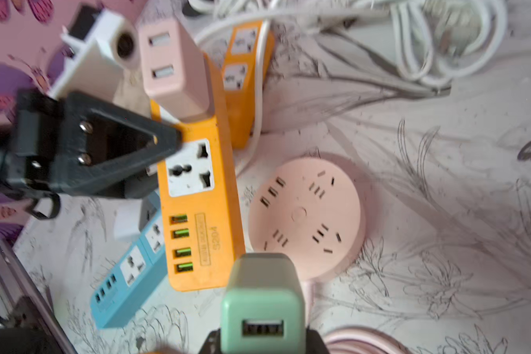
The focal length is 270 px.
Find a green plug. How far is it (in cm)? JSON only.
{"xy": [262, 333], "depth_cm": 7.9}
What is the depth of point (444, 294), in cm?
20.0
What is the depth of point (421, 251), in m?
0.216
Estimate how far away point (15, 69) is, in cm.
53.4
